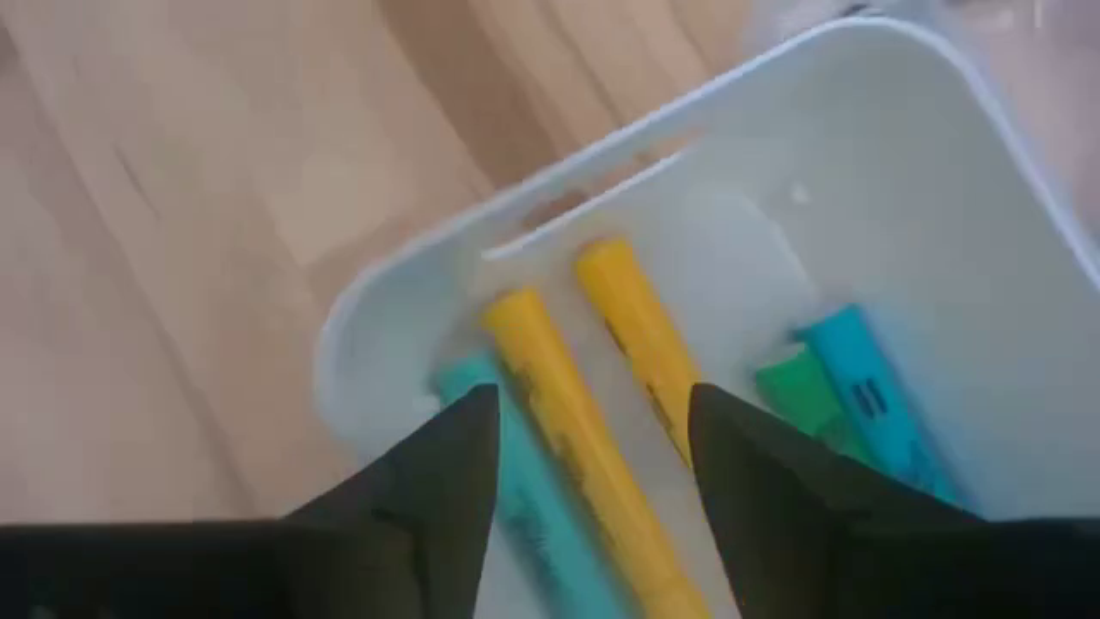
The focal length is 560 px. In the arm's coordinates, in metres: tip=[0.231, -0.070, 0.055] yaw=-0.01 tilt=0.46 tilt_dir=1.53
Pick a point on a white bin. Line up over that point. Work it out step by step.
White bin: pixel (812, 189)
Going straight down, the gripper lands at: (580, 395)
Gap right in the image: about 0.067 m
Gap up in the image: about 0.060 m
Image right, in the arm's axes = (cos(yaw), sin(yaw)) = (cos(-0.01), sin(-0.01)) = (1.000, -0.010)
Image up, in the arm's axes = (-sin(yaw), cos(yaw)) = (0.010, 1.000)
Move = gap right * image right + gap up * image up = 0.067 * (1.000, -0.010) + 0.060 * (0.010, 1.000) = (0.068, 0.059) m
New position = tip + move = (0.231, -0.070) + (0.068, 0.059) = (0.299, -0.011) m
Distance to move = sqrt(0.068^2 + 0.059^2) = 0.090 m
Already lined up (within 0.02 m)? 0.090 >= 0.02, so no
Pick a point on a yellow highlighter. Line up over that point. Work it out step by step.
Yellow highlighter: pixel (562, 406)
Going straight down, the gripper lands at: (580, 395)
Gap right in the image: about -0.005 m
Gap up in the image: about -0.003 m
Image right, in the arm's axes = (cos(yaw), sin(yaw)) = (cos(-0.01), sin(-0.01)) = (1.000, -0.010)
Image up, in the arm's axes = (-sin(yaw), cos(yaw)) = (0.010, 1.000)
Move = gap right * image right + gap up * image up = -0.005 * (1.000, -0.010) + (-0.003) * (0.010, 1.000) = (-0.005, -0.003) m
New position = tip + move = (0.231, -0.070) + (-0.005, -0.003) = (0.226, -0.073) m
Distance to move = sqrt((-0.005)^2 + (-0.003)^2) = 0.006 m
Already lined up (within 0.02 m)? 0.006 < 0.02, so yes
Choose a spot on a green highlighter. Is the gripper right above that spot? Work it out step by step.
Green highlighter: pixel (793, 379)
Going straight down, the gripper lands at: (580, 395)
Gap right in the image: about 0.062 m
Gap up in the image: about 0.006 m
Image right, in the arm's axes = (cos(yaw), sin(yaw)) = (cos(-0.01), sin(-0.01)) = (1.000, -0.010)
Image up, in the arm's axes = (-sin(yaw), cos(yaw)) = (0.010, 1.000)
Move = gap right * image right + gap up * image up = 0.062 * (1.000, -0.010) + 0.006 * (0.010, 1.000) = (0.062, 0.005) m
New position = tip + move = (0.231, -0.070) + (0.062, 0.005) = (0.293, -0.065) m
Distance to move = sqrt(0.062^2 + 0.005^2) = 0.062 m
Lined up (within 0.02 m)? 0.062 >= 0.02, so no
